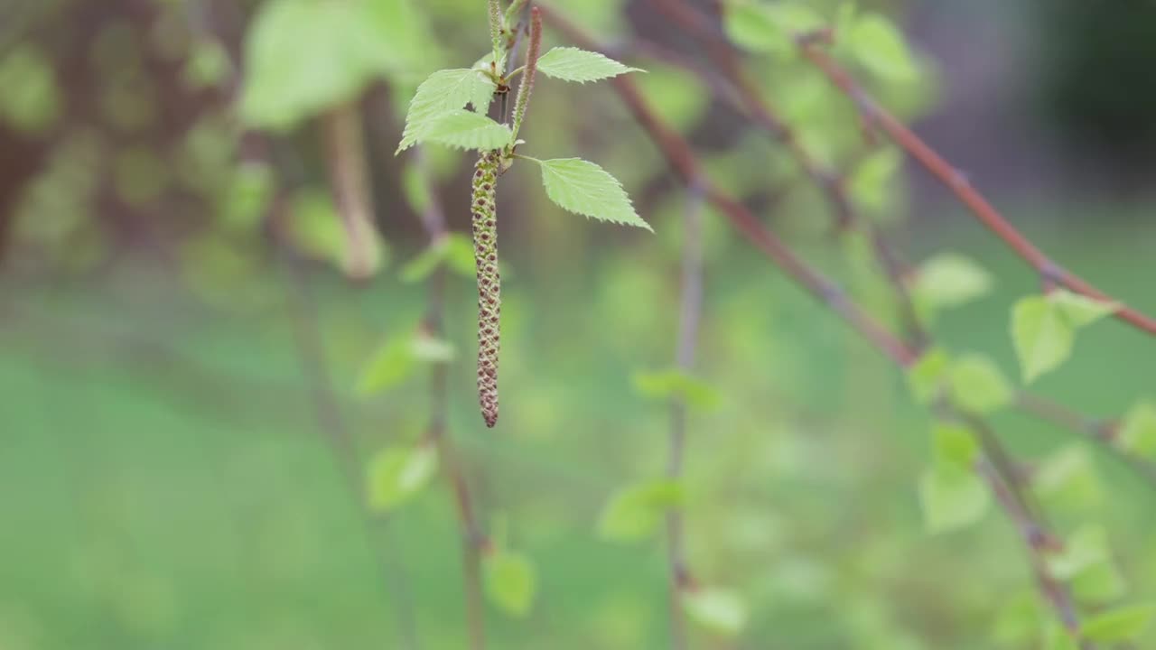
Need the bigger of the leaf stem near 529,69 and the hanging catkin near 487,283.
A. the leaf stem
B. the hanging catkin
B
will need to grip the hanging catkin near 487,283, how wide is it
0.4 centimetres
